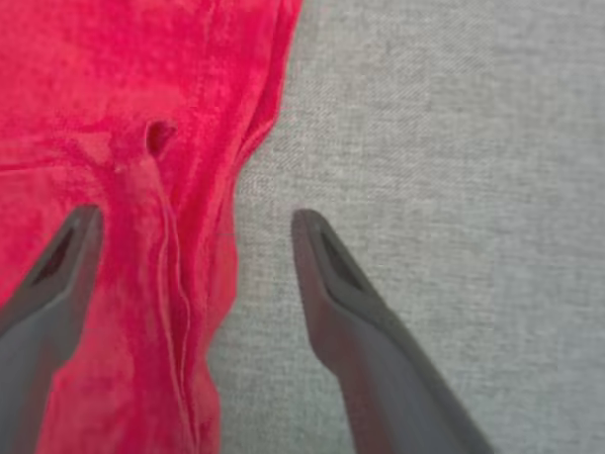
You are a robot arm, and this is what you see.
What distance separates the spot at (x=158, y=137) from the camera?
127 millimeters
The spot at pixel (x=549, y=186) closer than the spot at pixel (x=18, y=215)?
no
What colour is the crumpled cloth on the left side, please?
Bright pinkish red
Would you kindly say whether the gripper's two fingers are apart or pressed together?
The two gripper fingers are apart.
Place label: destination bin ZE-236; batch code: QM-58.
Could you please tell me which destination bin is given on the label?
ZE-236
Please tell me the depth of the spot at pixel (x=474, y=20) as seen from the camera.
147 millimeters
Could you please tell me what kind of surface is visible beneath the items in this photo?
Grey woven fabric
